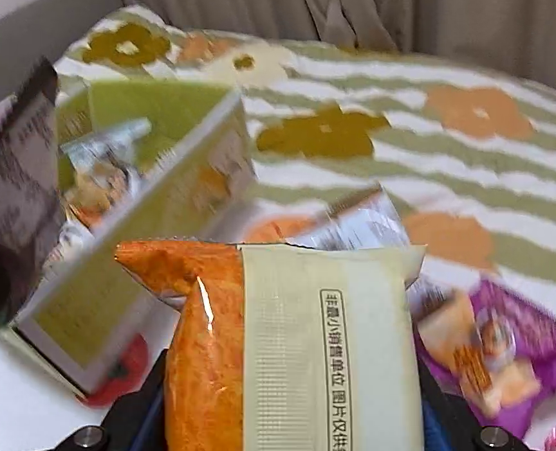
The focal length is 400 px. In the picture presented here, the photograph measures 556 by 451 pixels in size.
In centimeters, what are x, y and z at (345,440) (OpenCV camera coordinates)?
(1.5, 4.7, 7.7)

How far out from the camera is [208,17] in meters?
1.451

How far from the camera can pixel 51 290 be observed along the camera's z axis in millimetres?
215

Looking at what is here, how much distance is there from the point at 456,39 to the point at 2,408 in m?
1.375

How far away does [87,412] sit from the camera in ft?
0.895

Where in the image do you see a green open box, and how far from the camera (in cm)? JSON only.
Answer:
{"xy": [152, 212], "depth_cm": 28.7}

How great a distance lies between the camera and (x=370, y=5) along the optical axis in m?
1.077

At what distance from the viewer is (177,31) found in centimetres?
130.2

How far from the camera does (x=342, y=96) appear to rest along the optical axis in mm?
964

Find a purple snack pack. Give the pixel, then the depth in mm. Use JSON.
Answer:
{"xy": [531, 347], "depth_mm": 195}

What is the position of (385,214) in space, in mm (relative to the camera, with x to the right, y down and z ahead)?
(88, -10, 316)

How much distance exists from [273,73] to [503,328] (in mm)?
1007

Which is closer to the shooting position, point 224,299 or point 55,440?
point 224,299

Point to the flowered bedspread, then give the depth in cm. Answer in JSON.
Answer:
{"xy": [480, 141], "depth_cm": 77.5}

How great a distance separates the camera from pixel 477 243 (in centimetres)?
58.1

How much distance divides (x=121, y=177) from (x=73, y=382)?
9.34 inches

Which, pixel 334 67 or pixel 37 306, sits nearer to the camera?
pixel 37 306

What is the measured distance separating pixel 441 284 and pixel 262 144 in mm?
577

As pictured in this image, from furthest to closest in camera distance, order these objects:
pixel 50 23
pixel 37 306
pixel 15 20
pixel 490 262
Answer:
pixel 50 23 > pixel 15 20 > pixel 490 262 > pixel 37 306

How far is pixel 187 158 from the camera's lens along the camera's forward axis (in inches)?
12.05
